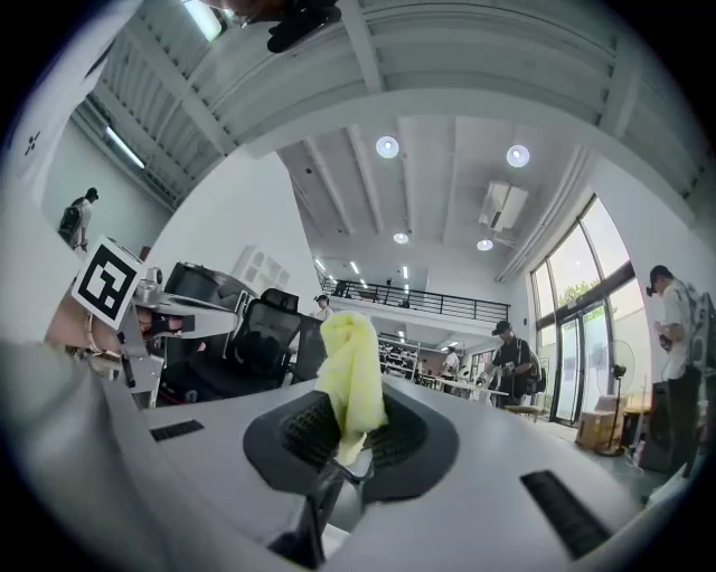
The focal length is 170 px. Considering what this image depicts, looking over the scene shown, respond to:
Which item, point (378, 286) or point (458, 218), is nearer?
point (458, 218)

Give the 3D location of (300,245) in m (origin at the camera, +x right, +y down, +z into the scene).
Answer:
(-1.284, -1.029, 3.544)

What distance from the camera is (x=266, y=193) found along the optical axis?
235.1cm

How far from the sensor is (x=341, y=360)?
0.087m

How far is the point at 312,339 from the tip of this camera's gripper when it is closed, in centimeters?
98.4

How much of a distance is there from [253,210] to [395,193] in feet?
13.719

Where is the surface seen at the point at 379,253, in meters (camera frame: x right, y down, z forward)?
(0.823, -1.491, 6.368)

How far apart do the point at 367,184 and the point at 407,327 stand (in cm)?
487.6

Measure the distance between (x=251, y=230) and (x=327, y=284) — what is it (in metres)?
4.806

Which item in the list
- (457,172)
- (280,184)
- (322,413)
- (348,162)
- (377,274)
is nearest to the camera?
(322,413)

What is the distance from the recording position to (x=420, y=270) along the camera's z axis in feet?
19.885

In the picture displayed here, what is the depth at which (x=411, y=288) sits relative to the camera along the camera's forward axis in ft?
20.064

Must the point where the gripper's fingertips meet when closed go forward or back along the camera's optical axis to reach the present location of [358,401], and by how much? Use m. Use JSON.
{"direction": "back", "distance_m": 0.032}

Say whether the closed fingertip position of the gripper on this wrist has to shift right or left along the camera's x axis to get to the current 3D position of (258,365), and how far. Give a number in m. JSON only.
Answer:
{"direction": "left", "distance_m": 0.737}

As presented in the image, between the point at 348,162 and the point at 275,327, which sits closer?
the point at 275,327

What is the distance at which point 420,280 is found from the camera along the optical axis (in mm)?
6033

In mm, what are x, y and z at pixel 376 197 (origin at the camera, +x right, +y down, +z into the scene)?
(584, -3076, 5034)

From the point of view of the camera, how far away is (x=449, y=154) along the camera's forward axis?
10.281 feet

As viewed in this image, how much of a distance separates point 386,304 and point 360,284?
138.5 cm

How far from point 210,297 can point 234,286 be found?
0.718 ft

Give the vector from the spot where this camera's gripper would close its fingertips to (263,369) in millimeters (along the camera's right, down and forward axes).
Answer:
(-698, 524, 985)

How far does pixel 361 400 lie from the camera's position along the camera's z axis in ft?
0.242

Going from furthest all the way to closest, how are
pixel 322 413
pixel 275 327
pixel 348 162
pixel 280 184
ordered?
pixel 348 162, pixel 280 184, pixel 275 327, pixel 322 413

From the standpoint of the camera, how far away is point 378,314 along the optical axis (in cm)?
586.7

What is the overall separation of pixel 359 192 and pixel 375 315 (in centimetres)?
421.0

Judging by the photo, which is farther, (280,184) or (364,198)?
(364,198)

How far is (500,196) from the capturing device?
3.077 meters
